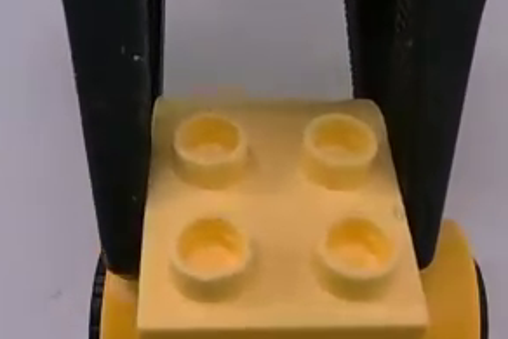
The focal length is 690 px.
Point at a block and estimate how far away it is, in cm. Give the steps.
Position in the image: (282, 292)
Edge pixels: (143, 250), (413, 250)
Apparent size = 413 - 143 = 270 px
Real size: about 3.4 cm
Distance from the camera = focal length * real size / apparent size = 690 * 3.4 / 270 = 8.7 cm
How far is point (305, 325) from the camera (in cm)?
8.1
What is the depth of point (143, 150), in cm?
8.5
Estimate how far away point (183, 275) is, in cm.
8.1
